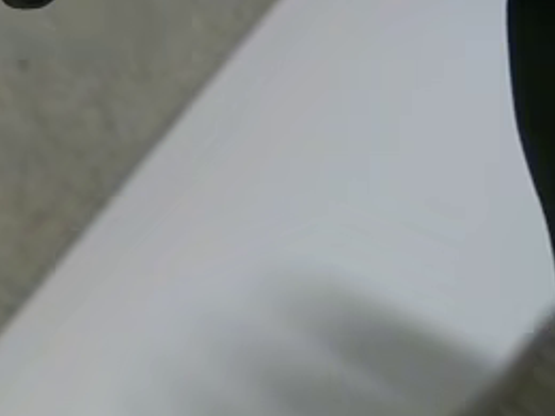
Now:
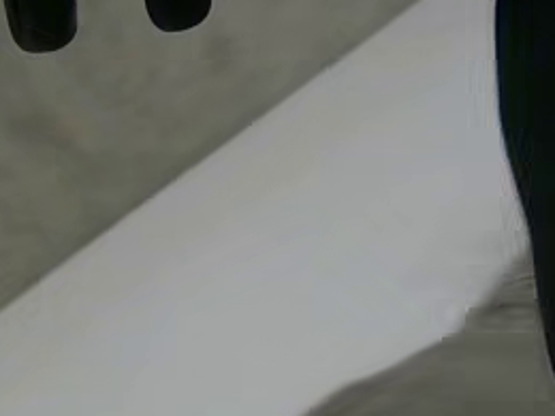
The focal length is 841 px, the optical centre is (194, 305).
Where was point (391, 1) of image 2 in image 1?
out of view
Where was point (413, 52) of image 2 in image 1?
out of view
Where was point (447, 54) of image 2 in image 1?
out of view
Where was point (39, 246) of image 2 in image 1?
out of view
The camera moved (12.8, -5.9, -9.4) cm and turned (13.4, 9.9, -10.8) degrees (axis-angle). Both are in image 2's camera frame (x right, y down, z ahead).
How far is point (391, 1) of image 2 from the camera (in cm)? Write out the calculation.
Match in image 1: out of view, so can't triangulate
Depth ≈ 82.3 cm
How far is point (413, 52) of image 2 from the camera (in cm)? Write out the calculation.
Match in image 1: out of view, so can't triangulate
Depth ≈ 71.4 cm
